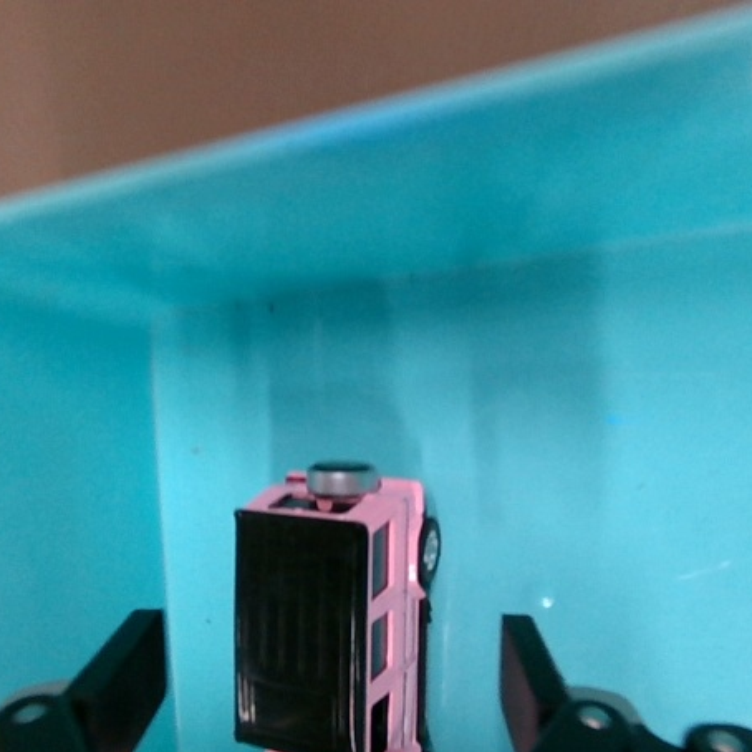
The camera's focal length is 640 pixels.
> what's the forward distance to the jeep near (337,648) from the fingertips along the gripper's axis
0.3 in
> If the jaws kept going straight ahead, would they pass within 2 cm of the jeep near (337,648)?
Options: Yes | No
Yes
